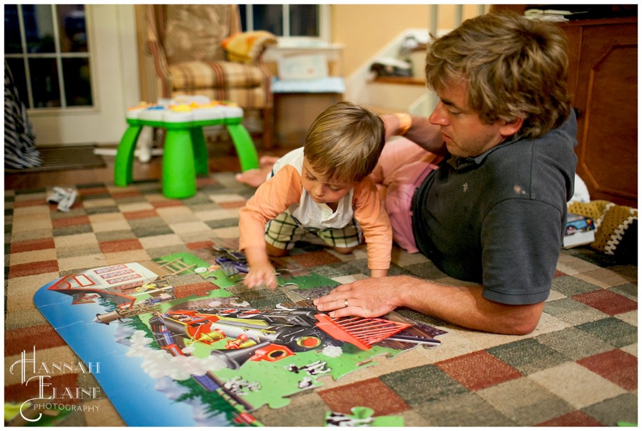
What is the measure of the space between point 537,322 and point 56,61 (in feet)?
10.3

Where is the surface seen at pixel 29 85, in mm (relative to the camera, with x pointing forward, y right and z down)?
(3135, -1705, -764)

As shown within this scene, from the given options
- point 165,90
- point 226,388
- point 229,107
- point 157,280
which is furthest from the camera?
point 165,90

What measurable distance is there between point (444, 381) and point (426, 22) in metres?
3.31

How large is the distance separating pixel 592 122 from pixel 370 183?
0.84 metres

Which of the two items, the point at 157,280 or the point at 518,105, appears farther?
the point at 157,280

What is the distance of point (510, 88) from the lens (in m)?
0.94

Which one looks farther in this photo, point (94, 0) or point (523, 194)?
point (94, 0)

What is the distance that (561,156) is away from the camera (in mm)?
1016

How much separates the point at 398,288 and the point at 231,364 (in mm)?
374

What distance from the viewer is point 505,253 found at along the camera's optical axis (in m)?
0.95

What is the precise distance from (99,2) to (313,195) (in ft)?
8.72

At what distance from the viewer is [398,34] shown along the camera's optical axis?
381cm

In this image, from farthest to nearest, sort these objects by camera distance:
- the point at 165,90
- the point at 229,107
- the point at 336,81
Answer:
1. the point at 336,81
2. the point at 165,90
3. the point at 229,107

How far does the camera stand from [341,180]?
1108 mm

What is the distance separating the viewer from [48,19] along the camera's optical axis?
3121mm

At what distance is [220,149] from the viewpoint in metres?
3.21

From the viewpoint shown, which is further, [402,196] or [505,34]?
[402,196]

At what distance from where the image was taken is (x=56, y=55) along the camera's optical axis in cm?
319

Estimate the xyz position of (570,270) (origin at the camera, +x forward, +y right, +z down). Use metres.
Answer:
(1.40, 0.65, 0.14)

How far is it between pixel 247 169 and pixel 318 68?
1467 millimetres

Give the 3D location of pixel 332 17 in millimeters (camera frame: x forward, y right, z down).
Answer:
(3916, 85, -1445)

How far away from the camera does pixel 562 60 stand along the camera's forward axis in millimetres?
951
